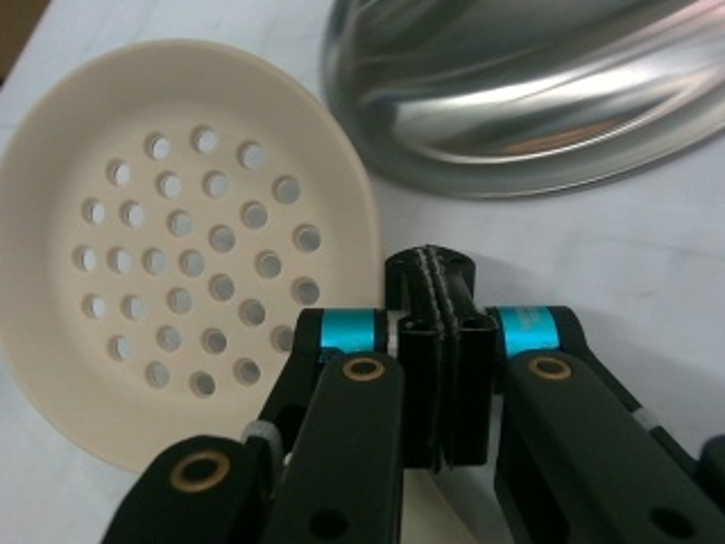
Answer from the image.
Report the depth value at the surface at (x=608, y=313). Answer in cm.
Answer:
approx. 9.1 cm
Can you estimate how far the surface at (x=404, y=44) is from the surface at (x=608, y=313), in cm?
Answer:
approx. 9.3 cm
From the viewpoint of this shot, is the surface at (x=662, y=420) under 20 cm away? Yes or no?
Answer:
yes
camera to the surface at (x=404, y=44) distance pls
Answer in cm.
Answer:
approx. 13.8 cm
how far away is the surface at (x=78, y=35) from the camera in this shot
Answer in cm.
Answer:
approx. 33.3 cm
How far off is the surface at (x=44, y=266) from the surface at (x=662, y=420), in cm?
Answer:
approx. 13.1 cm
